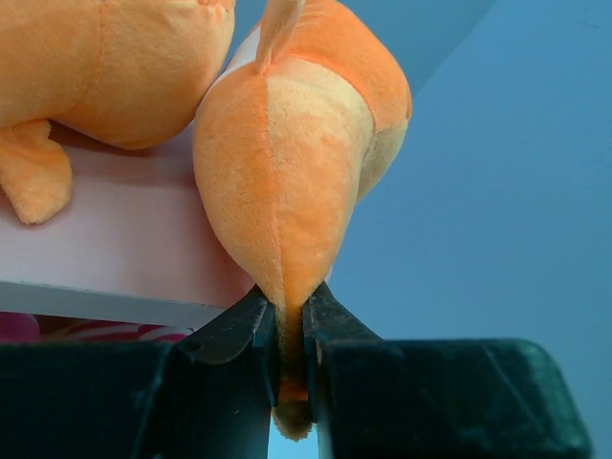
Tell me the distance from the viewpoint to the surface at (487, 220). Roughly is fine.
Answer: ~48 cm
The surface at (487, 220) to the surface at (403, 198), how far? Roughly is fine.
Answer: ~13 cm
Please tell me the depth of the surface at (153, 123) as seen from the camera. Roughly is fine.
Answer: ~15 cm
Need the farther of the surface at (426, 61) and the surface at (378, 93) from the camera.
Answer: The surface at (426, 61)
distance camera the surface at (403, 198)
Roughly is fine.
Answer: ~56 cm
